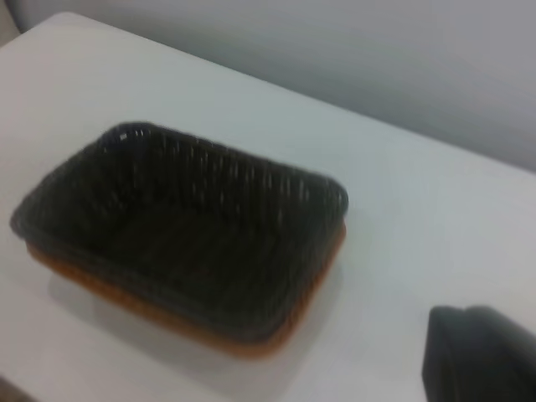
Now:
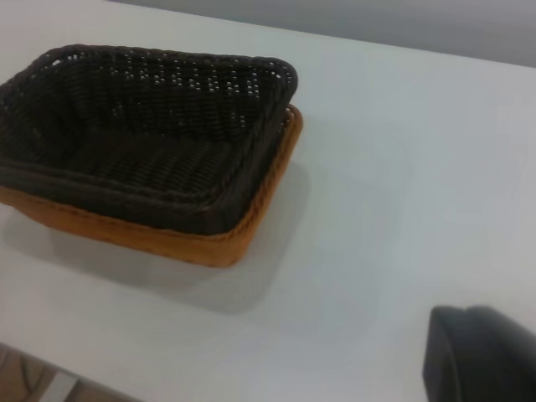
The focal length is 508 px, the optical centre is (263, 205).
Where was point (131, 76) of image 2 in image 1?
[191, 160]
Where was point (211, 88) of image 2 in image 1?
[264, 186]
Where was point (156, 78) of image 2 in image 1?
[214, 166]
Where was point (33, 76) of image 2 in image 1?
[103, 151]
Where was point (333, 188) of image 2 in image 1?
[366, 298]
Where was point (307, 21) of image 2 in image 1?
[363, 106]
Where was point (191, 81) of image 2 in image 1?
[246, 176]
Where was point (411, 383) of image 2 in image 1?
out of view
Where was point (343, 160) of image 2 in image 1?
[380, 268]
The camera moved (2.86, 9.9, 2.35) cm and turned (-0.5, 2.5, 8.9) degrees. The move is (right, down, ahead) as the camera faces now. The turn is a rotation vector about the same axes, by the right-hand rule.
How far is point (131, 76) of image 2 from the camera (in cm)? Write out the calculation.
Match in image 1: (191, 160)
Lens distortion: small
Corrected for the turn = (191, 160) rotated by (0.5, -2.5, -8.9) degrees = (162, 169)
Shift in y = 169 − 76 = 93 px
Pixels from centre = 169 − 205 = -36 px
Depth = (focal length × move down − pixels from centre × move ahead) ÷ shift = (508 × 9.9 − (-36) × 2.35) ÷ 93 = (5029.2 − (-84.6)) ÷ 93 = 5113.8 ÷ 93 = 55.0 cm
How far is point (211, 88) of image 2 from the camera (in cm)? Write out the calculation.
Match in image 1: (264, 186)
Lens distortion: small
Corrected for the turn = (264, 186) rotated by (0.5, -2.5, -8.9) degrees = (239, 183)
Shift in y = 183 − 88 = 95 px
Pixels from centre = 183 − 205 = -22 px
Depth = (focal length × move down − pixels from centre × move ahead) ÷ shift = (508 × 9.9 − (-22) × 2.35) ÷ 95 = (5029.2 − (-51.7)) ÷ 95 = 5080.9 ÷ 95 = 53.5 cm
